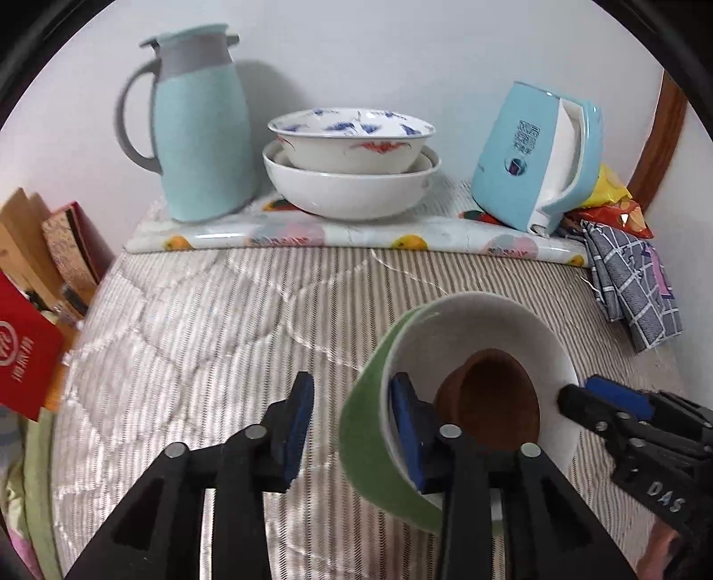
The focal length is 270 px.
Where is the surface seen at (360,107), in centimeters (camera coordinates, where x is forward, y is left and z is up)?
(31.1, -1.1, 28.7)

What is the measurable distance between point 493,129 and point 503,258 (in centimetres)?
17.9

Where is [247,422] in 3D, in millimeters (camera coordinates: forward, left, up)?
(171, 74, -79)

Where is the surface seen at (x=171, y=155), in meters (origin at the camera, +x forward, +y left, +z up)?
(0.211, 0.194, 0.166)

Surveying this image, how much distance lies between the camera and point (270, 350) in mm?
205

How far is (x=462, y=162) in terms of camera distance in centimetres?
37.8

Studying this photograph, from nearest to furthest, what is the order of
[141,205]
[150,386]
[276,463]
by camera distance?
[276,463], [150,386], [141,205]

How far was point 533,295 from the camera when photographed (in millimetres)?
254

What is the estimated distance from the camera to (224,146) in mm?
236

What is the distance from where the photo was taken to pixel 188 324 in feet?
0.695

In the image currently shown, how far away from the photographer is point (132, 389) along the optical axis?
0.559 ft

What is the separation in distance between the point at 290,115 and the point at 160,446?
1.215 ft

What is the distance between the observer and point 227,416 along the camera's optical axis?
172 millimetres

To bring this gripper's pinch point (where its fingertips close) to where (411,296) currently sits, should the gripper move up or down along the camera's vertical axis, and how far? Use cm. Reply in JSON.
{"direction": "up", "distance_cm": 4.7}

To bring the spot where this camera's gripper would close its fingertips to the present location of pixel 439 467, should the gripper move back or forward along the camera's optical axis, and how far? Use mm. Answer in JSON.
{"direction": "back", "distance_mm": 61}

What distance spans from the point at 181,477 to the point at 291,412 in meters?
0.046

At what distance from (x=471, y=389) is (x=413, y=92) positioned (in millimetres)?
387

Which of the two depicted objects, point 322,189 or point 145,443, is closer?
point 145,443

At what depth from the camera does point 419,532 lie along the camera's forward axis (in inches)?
5.19

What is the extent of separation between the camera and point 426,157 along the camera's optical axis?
0.907 ft

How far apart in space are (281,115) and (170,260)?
25.2 centimetres

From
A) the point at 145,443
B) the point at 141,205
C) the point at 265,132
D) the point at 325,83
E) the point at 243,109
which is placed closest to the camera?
the point at 145,443

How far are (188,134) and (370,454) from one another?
31.8 centimetres

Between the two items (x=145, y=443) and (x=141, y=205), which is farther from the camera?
(x=141, y=205)

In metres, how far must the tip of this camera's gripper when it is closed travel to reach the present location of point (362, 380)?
0.021

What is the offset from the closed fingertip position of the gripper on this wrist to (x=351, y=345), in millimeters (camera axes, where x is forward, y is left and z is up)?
(81, 1, 8)

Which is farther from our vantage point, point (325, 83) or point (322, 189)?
point (325, 83)
